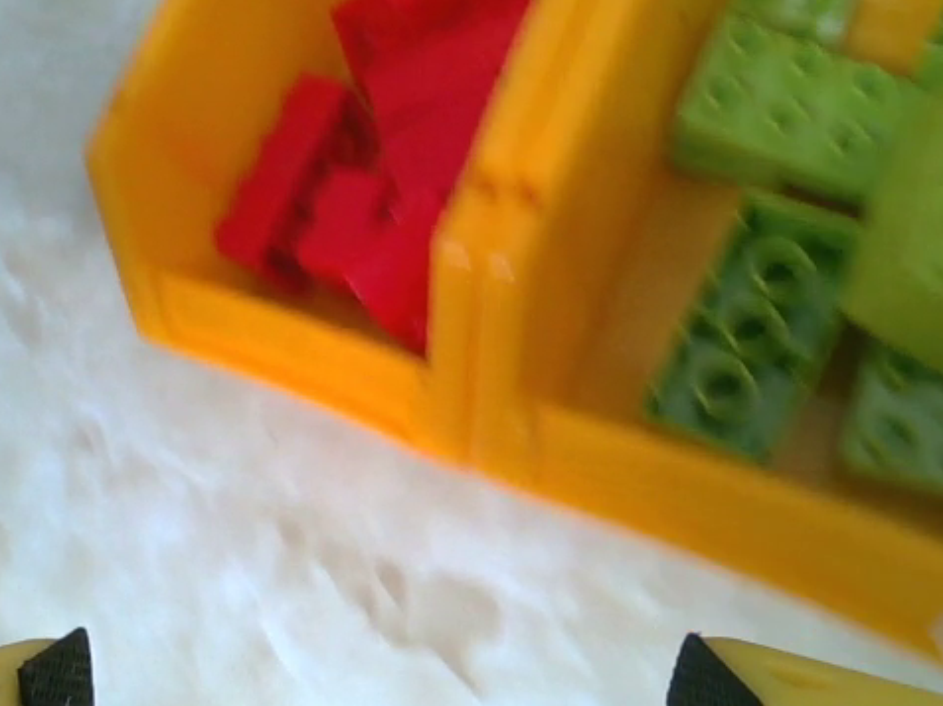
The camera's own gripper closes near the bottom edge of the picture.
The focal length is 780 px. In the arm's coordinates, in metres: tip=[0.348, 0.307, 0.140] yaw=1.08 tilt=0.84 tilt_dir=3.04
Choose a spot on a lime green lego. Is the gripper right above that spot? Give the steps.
Lime green lego: pixel (762, 325)
Where the gripper would land: (564, 654)
Offset right in the picture: about 0.058 m
Offset up in the picture: about 0.076 m
Picture right, in the arm's axes = (cos(yaw), sin(yaw)) = (cos(1.08), sin(1.08)) = (0.471, 0.882)
Picture up, in the arm's axes = (-sin(yaw), cos(yaw)) = (-0.882, 0.471)
Move = offset right * picture right + offset up * picture up = 0.058 * (0.471, 0.882) + 0.076 * (-0.882, 0.471) = (-0.040, 0.087) m
Target = tip + move = (0.348, 0.307) + (-0.040, 0.087) = (0.308, 0.394) m
Length of the move = sqrt((-0.040)^2 + 0.087^2) = 0.096 m
Lined up (within 0.02 m)? 0.096 >= 0.02, so no
